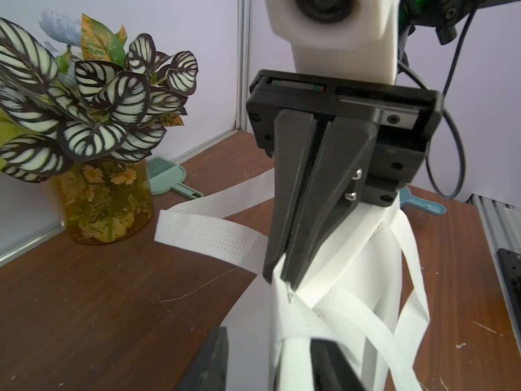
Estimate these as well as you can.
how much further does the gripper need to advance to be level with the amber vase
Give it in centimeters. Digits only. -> 25.9
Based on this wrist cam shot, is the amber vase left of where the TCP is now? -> yes
